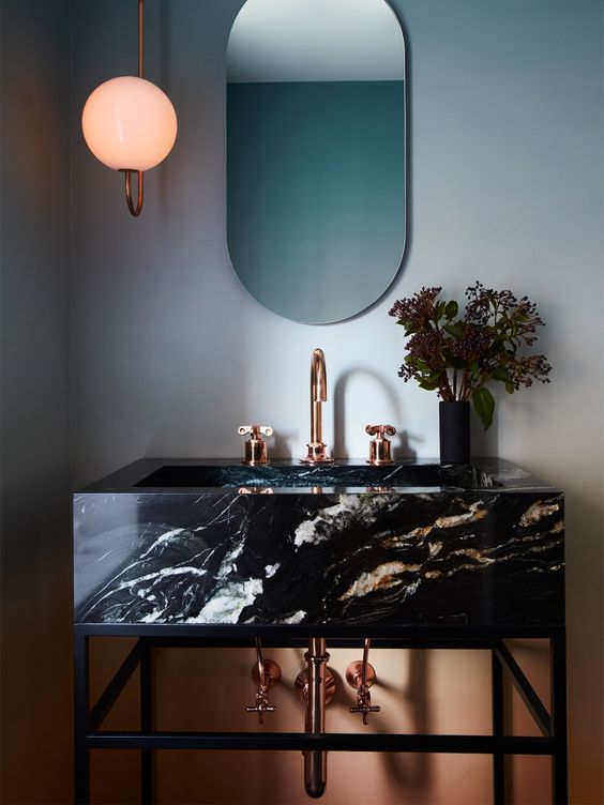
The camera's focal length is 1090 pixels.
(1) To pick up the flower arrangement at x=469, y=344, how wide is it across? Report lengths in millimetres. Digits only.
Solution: 303
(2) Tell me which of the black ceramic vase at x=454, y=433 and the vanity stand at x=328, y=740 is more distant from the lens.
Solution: black ceramic vase
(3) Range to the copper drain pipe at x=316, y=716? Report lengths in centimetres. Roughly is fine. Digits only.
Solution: 192
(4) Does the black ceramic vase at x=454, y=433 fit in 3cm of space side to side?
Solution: no
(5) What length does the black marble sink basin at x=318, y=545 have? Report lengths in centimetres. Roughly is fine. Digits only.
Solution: 76
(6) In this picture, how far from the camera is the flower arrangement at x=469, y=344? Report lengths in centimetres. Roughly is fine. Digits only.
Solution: 196
